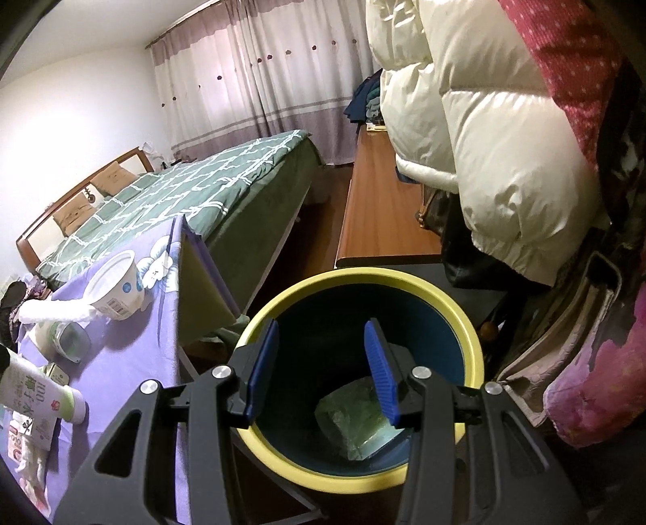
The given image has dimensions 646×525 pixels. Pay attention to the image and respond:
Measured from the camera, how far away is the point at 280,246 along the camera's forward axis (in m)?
1.271

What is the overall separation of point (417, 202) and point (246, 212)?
689mm

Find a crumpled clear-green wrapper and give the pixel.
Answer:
(355,424)

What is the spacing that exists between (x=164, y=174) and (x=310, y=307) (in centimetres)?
273.0

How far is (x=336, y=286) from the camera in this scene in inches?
11.57

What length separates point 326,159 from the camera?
8.682 feet

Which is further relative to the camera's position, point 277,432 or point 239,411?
point 277,432

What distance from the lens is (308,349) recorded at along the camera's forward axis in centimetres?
31.0

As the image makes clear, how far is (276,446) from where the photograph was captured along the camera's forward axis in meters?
0.170

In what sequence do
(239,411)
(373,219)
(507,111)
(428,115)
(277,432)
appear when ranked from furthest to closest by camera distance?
(373,219)
(277,432)
(428,115)
(507,111)
(239,411)

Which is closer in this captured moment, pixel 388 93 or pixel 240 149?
pixel 388 93

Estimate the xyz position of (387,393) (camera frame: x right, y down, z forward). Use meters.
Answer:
(0.022, 0.042, 0.072)

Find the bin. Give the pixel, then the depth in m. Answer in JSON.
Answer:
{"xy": [363, 283], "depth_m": 0.289}

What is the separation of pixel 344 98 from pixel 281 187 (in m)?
1.667

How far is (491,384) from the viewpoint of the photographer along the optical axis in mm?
63

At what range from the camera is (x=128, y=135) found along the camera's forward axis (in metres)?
2.045

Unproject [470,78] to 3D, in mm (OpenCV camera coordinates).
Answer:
(99, -122, 106)

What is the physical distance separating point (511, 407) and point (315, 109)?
2870mm

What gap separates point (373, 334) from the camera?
102 millimetres
